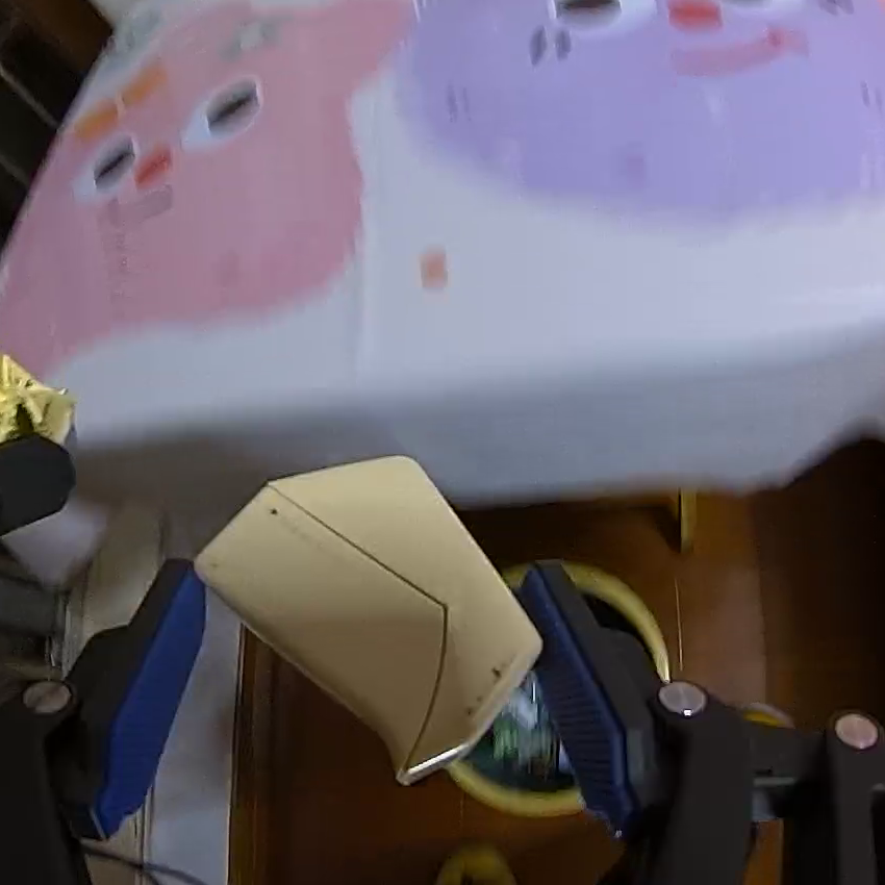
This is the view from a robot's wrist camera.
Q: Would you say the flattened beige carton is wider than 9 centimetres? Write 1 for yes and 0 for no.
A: 0
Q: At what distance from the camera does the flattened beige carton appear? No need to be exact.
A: 10 centimetres
